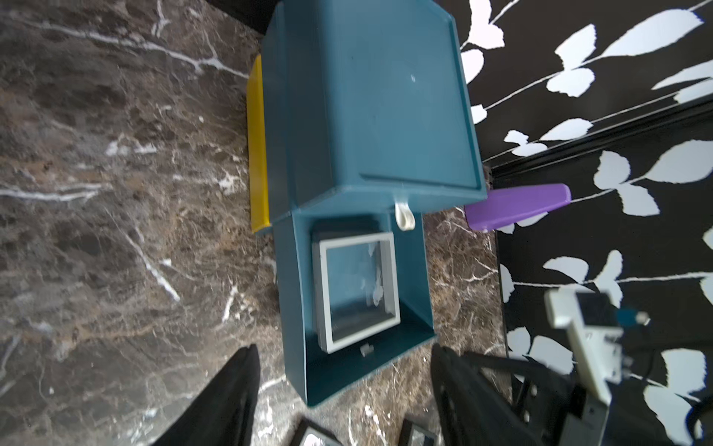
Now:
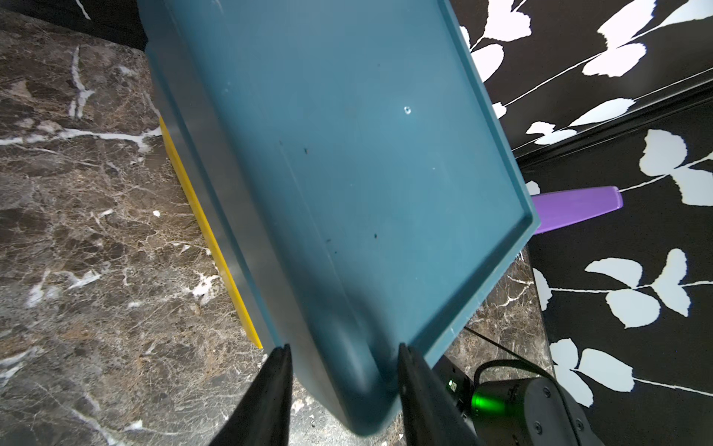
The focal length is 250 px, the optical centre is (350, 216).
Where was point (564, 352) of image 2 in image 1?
[518, 339]
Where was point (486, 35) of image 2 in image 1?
[470, 40]
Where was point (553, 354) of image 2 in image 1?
[509, 340]
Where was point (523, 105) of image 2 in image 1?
[501, 112]
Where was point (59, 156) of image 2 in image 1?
[140, 59]
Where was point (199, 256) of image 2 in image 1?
[228, 159]
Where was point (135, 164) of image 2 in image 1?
[191, 80]
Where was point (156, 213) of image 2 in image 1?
[201, 119]
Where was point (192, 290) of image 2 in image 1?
[219, 182]
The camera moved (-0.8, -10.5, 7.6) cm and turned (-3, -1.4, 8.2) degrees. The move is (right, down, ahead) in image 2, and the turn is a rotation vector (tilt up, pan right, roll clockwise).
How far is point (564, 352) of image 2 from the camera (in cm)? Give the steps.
Match in image 1: (518, 339)
Lens distortion: small, but non-square pixels can throw off triangulation
Depth by eye: about 62.7 cm
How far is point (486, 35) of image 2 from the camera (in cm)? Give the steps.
Match in image 1: (470, 40)
Lens distortion: small, but non-square pixels can throw off triangulation
Depth by eye: about 32.9 cm
